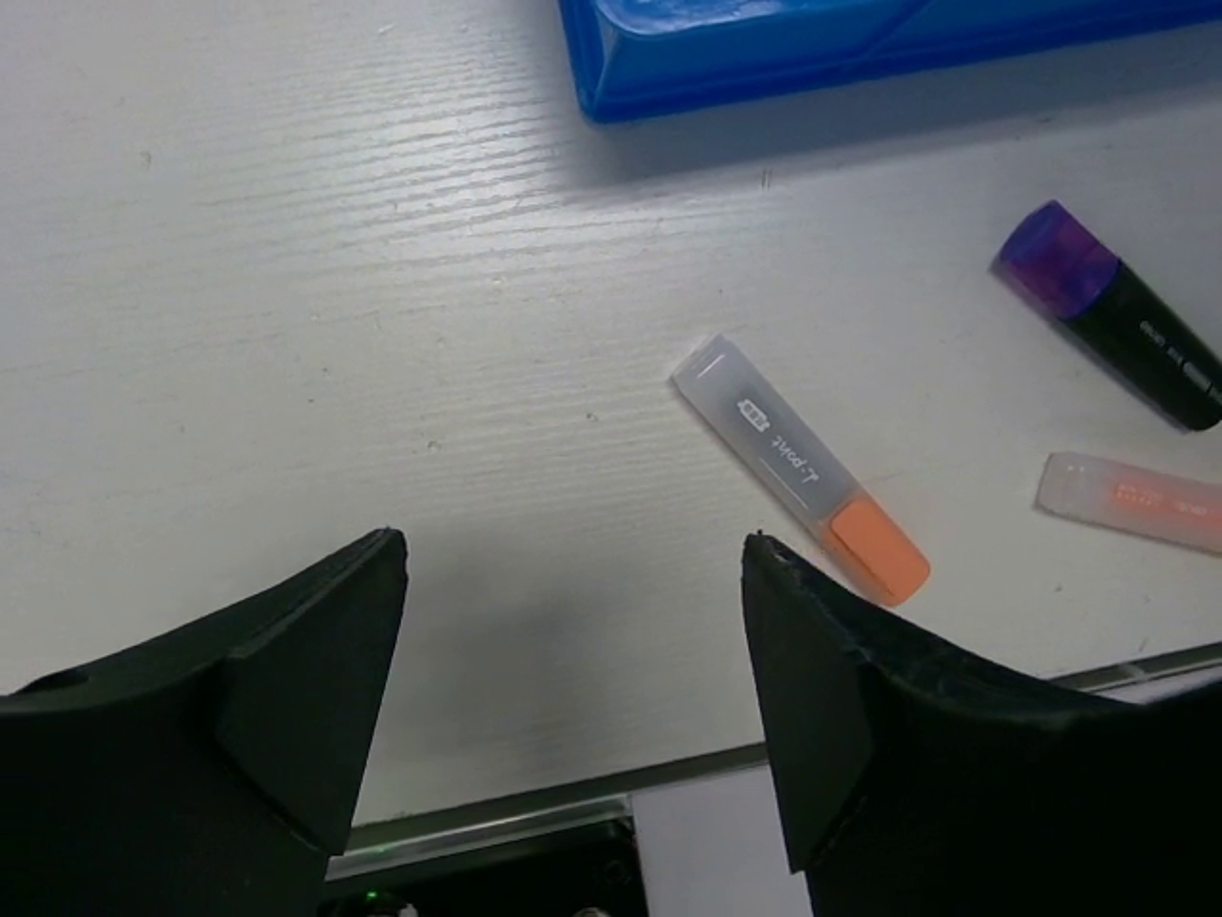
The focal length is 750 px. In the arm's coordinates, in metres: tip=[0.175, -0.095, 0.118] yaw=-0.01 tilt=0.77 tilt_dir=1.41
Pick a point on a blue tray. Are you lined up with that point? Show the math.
Blue tray: pixel (646, 56)
Spot straight below the gripper: (538, 472)
Gap right in the image ≈ 0.024 m
Gap up in the image ≈ 0.113 m
Image right, in the arm's axes = (cos(yaw), sin(yaw)) = (cos(-0.01), sin(-0.01)) = (1.000, -0.010)
Image up, in the arm's axes = (-sin(yaw), cos(yaw)) = (0.010, 1.000)
Move = gap right × image right + gap up × image up = 0.024 × (1.000, -0.010) + 0.113 × (0.010, 1.000) = (0.025, 0.113) m
Goal = tip + move = (0.175, -0.095) + (0.025, 0.113) = (0.200, 0.018) m
Distance to move = √(0.025² + 0.113²) = 0.116 m
Lined up (within 0.02 m)? 0.116 ≥ 0.02, so no
